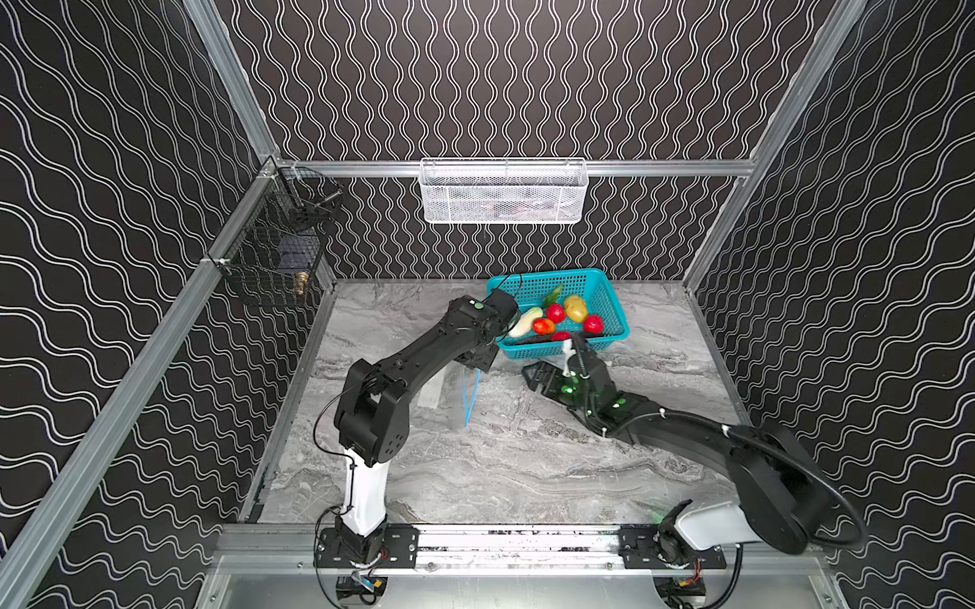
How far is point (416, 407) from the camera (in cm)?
95.9
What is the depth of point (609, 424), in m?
0.65
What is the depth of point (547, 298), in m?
1.12
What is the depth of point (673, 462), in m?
0.87
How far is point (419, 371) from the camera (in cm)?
53.7
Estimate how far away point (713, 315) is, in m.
1.15
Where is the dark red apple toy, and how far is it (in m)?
(556, 313), 1.078 m
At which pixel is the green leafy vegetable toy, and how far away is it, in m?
(551, 299), 1.116 m
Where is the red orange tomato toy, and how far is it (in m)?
(542, 326), 1.045 m
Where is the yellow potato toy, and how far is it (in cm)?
(575, 308), 110.3 cm
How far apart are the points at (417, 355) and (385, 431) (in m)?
0.11
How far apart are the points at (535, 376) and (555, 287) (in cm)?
41.4
